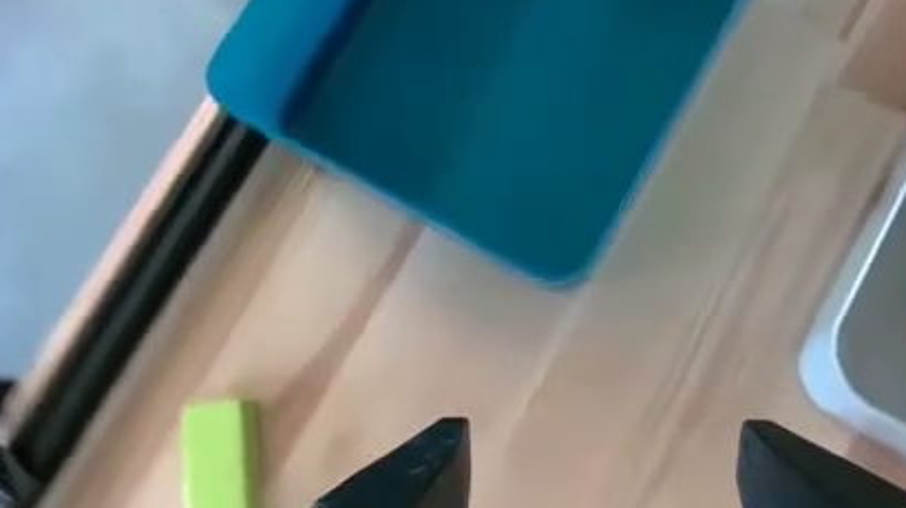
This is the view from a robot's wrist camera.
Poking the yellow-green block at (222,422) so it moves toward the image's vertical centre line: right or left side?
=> left
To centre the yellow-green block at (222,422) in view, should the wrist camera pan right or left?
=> left
